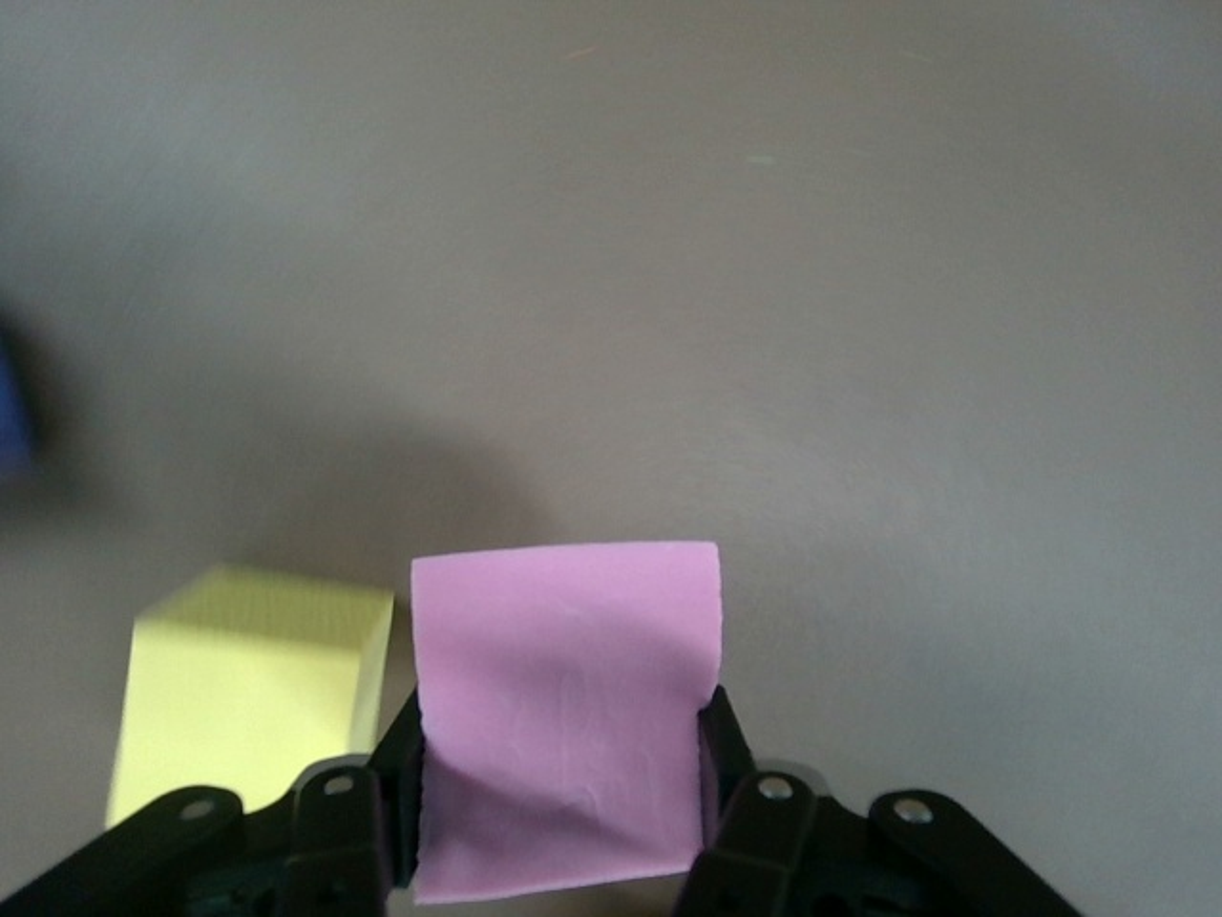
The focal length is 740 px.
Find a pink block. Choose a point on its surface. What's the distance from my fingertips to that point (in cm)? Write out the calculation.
Where the fingertips would meet: pixel (570, 746), depth ~ 16.4 cm
Pink block: pixel (566, 660), depth ~ 13.8 cm
Forward = object depth - fingertip depth = 13.8 - 16.4 = -2.6 cm
Right of the fingertips ~ 0.1 cm
Down from the fingertips ~ -2.6 cm
Straight-line distance = sqrt(forward**2 + right**2 + down**2) = sqrt((-2.6)**2 + 0.1**2 + (-2.6)**2) = 3.7 cm
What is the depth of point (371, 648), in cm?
22.8
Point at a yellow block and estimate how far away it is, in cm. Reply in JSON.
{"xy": [256, 667], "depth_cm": 20.0}
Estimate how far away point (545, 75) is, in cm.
24.9
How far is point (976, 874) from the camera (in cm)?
9.3
